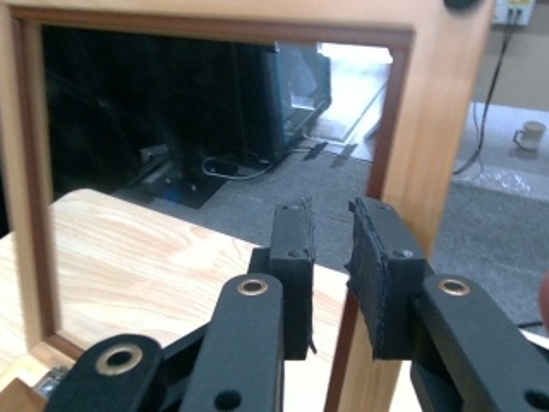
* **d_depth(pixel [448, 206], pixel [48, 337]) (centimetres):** 113.9
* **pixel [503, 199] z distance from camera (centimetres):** 137.8
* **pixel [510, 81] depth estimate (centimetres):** 117.1
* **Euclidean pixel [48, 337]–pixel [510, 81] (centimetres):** 139.5
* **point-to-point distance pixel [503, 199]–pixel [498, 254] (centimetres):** 30.1
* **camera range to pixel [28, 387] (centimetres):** 25.3
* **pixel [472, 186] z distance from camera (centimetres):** 145.7
